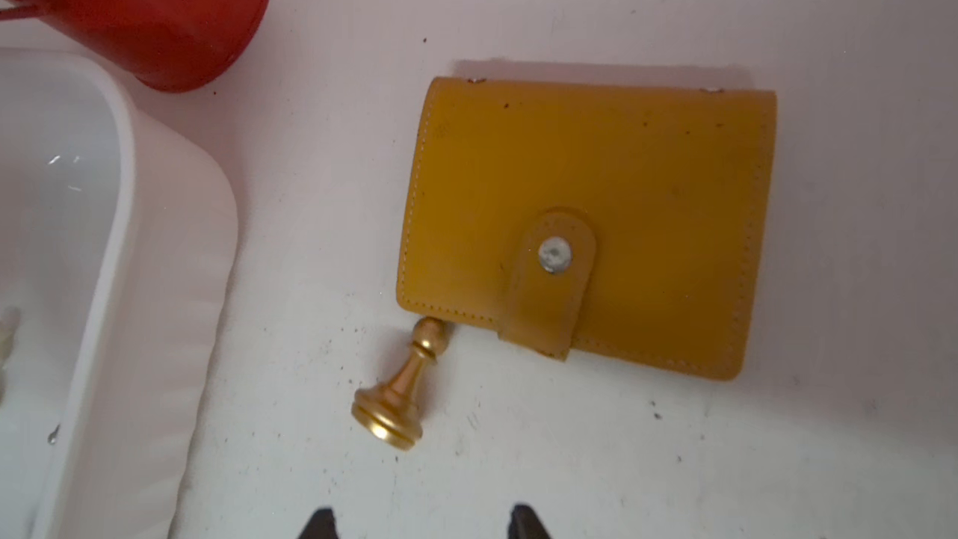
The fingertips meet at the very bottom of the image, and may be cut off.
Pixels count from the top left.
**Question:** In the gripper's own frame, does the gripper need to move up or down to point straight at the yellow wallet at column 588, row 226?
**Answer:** Up.

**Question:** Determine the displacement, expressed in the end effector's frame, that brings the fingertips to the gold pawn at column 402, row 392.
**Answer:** Left: 0.9 centimetres; down: 2.6 centimetres; forward: 6.5 centimetres.

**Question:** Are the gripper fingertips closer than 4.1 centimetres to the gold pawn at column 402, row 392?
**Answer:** No.

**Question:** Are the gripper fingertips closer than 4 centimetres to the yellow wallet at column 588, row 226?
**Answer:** No.

